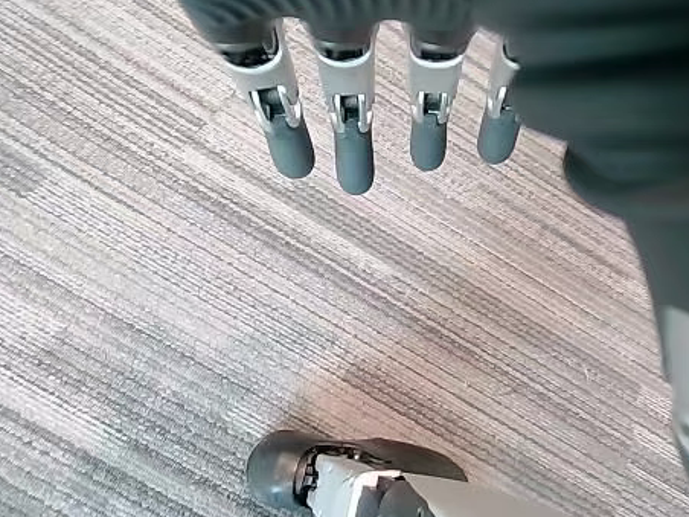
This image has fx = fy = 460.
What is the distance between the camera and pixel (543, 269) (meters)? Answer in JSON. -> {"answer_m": 0.489}
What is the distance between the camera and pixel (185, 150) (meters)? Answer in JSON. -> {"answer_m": 0.485}
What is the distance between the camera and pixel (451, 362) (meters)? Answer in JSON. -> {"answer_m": 0.454}
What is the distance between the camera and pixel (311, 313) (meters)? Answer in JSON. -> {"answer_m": 0.459}
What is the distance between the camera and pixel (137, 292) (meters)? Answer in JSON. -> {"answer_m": 0.456}
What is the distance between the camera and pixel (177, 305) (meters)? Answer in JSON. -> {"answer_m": 0.456}
